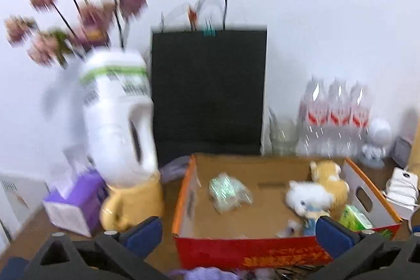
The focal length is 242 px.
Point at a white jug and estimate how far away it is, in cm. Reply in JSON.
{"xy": [118, 117], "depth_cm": 31.5}
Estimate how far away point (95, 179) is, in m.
0.372
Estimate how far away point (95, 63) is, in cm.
29.2
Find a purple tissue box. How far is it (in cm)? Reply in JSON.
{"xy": [76, 204], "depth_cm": 31.6}
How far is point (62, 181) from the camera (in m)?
0.325
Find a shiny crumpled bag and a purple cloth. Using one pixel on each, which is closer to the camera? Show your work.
Shiny crumpled bag: pixel (228, 191), depth ~ 40.8 cm
Purple cloth: pixel (209, 277), depth ~ 27.4 cm
Depths: 27.4 < 40.8
Answer: purple cloth
